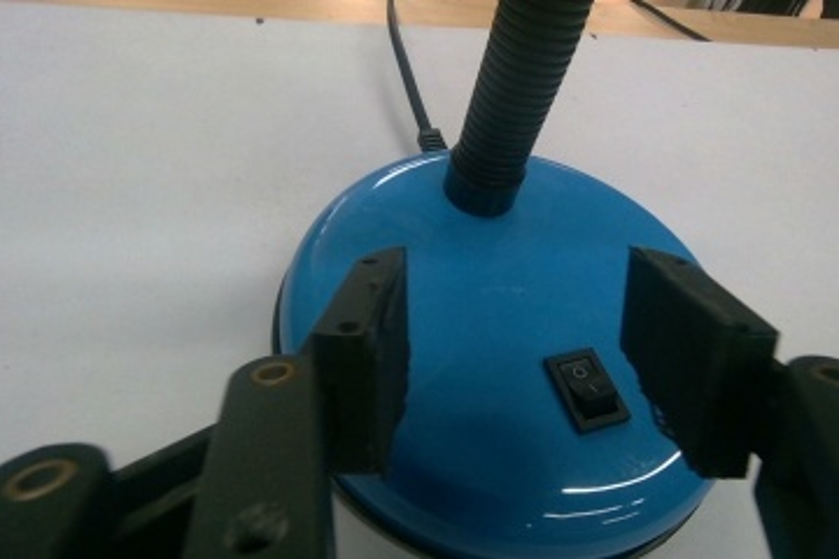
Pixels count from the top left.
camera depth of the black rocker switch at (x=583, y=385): 12.7cm
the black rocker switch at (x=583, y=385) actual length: 1.9cm
